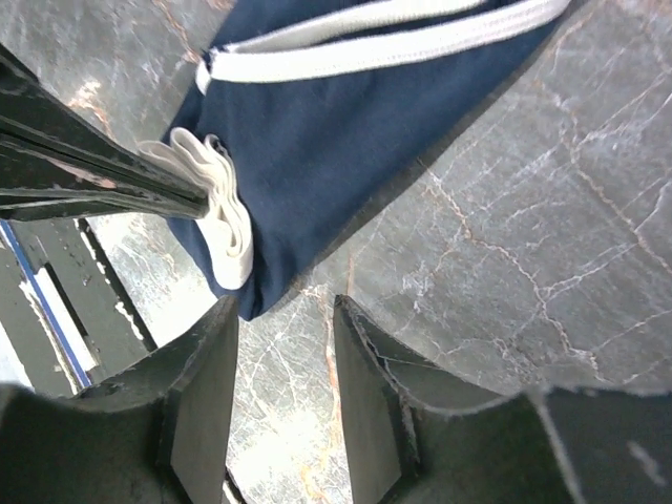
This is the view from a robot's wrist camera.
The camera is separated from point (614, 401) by 36 millimetres.
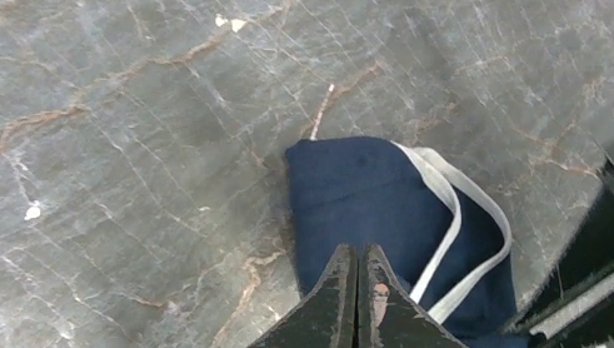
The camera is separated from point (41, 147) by 205 millimetres.
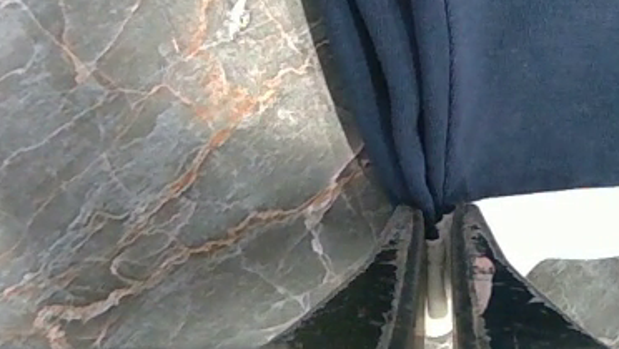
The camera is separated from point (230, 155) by 135 millimetres.
